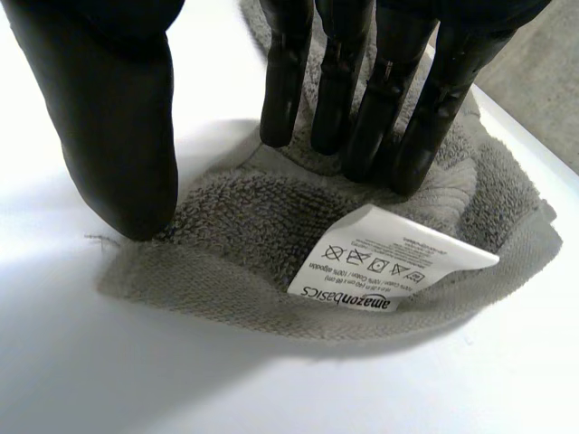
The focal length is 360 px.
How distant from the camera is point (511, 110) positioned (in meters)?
0.645

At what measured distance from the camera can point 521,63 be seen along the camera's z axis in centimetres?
62.5

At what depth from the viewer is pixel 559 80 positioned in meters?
0.592

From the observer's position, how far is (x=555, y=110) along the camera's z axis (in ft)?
1.973

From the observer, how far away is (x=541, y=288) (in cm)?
30.1

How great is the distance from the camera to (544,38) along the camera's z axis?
1.962 feet

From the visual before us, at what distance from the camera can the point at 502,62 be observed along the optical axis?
2.115 ft

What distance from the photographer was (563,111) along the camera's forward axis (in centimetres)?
59.4
